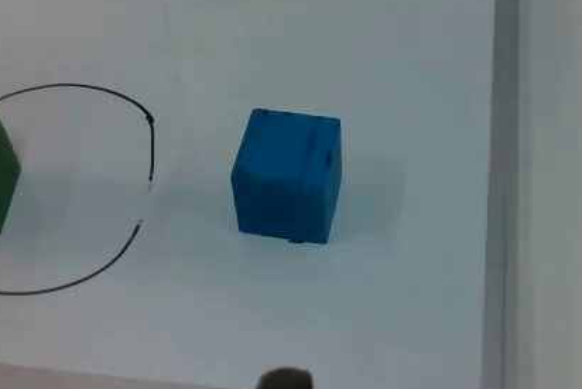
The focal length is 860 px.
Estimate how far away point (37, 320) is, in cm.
43.8
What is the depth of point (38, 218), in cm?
47.9
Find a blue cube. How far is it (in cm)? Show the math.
Position in the image: (287, 171)
Edges: (278, 237), (294, 113)
Span in pixels = sqrt((294 - 278)^2 + (237 - 113)^2) = 125 px
True span: about 6.7 cm
Depth = focal length * true span / span in pixels = 860 * 6.7 / 125 = 46.1 cm
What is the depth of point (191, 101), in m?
0.538
